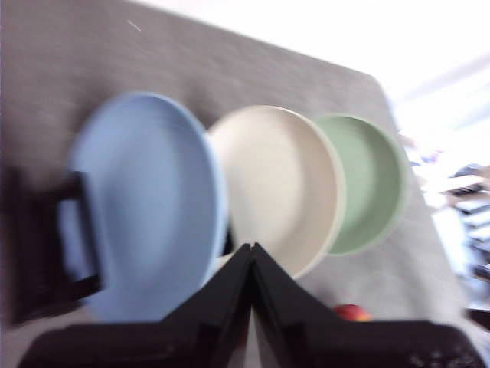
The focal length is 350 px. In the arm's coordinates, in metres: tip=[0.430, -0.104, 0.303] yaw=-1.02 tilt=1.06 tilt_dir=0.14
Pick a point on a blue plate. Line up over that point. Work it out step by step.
Blue plate: at (146, 202)
Where the gripper would land: (71, 356)
Error right in the picture ≈ 0.011 m
Error up in the picture ≈ 0.115 m
Picture right, in the arm's axes = (cos(yaw), sin(yaw)) = (cos(-1.02), sin(-1.02)) = (0.523, -0.852)
Picture up, in the arm's axes = (-sin(yaw), cos(yaw)) = (0.852, 0.523)
Move = error right × picture right + error up × picture up = 0.011 × (0.523, -0.852) + 0.115 × (0.852, 0.523) = (0.104, 0.051) m
Goal = tip + move = (0.430, -0.104) + (0.104, 0.051) = (0.534, -0.053) m
Length of the move = √(0.104² + 0.051²) = 0.116 m
Lined up to begin with (within 0.02 m)? 0.116 ≥ 0.02, so no
